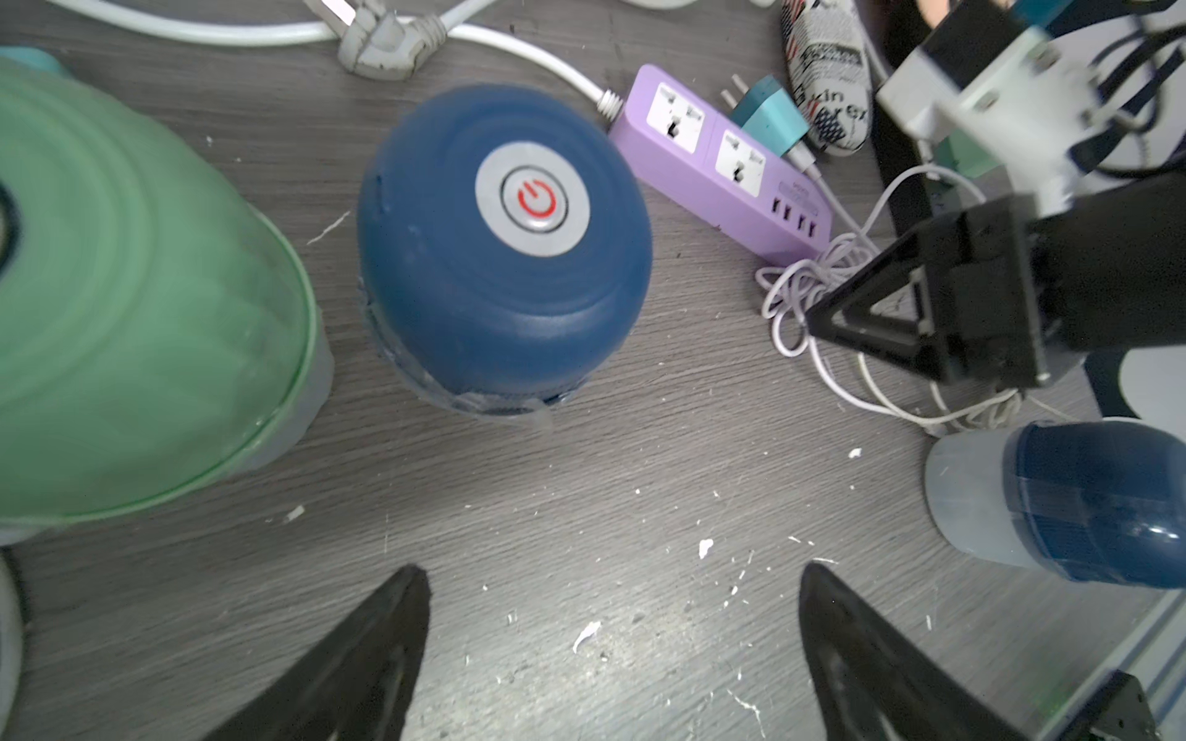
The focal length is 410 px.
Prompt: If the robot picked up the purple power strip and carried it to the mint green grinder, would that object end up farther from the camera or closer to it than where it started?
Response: closer

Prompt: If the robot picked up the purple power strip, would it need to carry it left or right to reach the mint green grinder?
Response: left

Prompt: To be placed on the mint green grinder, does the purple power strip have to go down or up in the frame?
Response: down

